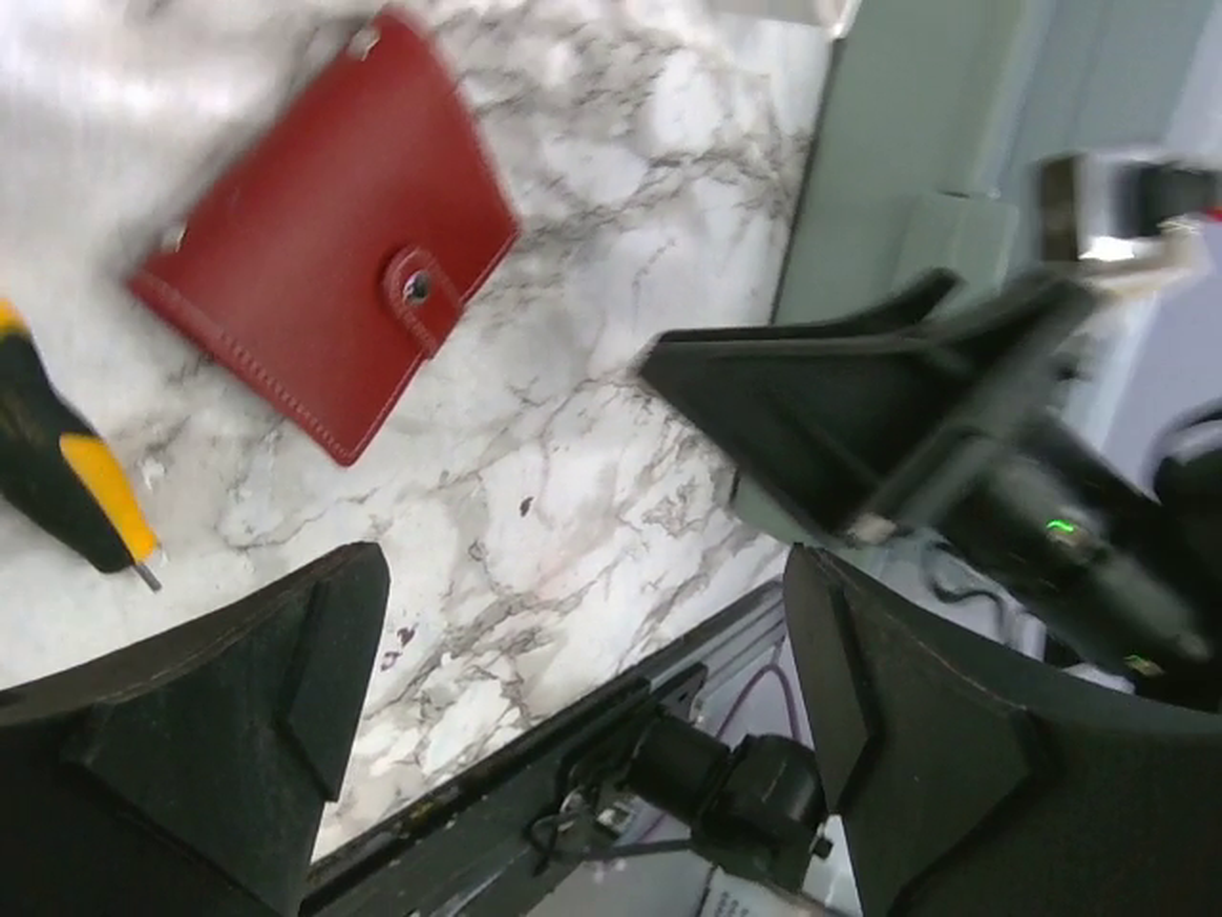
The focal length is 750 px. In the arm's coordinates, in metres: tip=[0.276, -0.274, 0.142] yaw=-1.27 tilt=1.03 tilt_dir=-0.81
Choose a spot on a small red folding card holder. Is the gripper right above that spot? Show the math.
Small red folding card holder: pixel (325, 268)
Where the gripper would land: (224, 420)
Offset right in the picture ~ 0.024 m
Offset up in the picture ~ 0.041 m
Picture right, in the arm's axes = (cos(yaw), sin(yaw)) = (cos(-1.27), sin(-1.27)) = (0.296, -0.955)
Picture up, in the arm's axes = (-sin(yaw), cos(yaw)) = (0.955, 0.296)
Move = offset right * picture right + offset up * picture up = 0.024 * (0.296, -0.955) + 0.041 * (0.955, 0.296) = (0.046, -0.011) m
Target = tip + move = (0.276, -0.274) + (0.046, -0.011) = (0.322, -0.285) m
Length of the move = sqrt(0.046**2 + (-0.011)**2) = 0.047 m
Lined up (within 0.02 m)? 0.047 >= 0.02, so no
